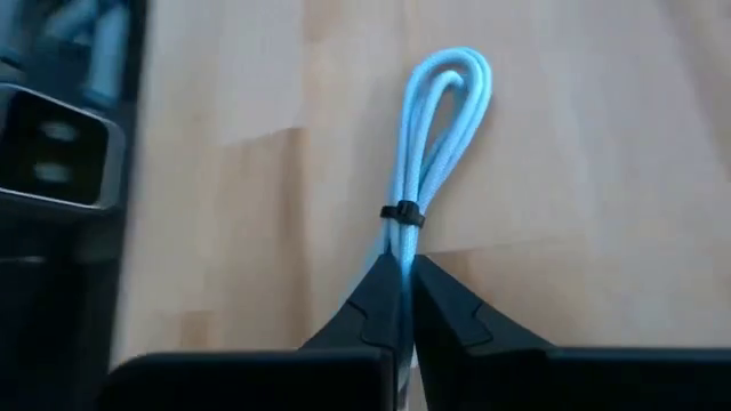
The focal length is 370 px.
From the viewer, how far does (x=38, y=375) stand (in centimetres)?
15.3

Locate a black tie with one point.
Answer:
[402,214]

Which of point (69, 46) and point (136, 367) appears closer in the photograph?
point (136, 367)

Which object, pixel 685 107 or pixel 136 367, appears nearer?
pixel 136 367

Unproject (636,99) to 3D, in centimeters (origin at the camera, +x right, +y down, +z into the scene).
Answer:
(7.4, -3.0, 10.3)

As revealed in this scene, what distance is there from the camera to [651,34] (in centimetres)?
10.5

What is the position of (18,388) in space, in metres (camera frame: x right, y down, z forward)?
(-0.146, 0.075, 0.152)

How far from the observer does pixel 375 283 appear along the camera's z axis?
8.4 centimetres

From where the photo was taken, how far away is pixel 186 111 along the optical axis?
0.160m

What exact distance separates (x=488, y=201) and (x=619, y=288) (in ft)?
0.132

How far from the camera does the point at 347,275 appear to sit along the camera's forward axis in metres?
0.120

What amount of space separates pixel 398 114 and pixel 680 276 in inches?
3.56

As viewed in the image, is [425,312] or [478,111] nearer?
[425,312]

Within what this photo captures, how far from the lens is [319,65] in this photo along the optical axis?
0.142 metres

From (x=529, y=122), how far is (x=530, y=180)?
1.8 centimetres

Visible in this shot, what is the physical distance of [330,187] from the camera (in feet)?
0.423

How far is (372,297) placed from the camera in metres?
0.077

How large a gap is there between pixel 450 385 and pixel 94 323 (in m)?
0.159
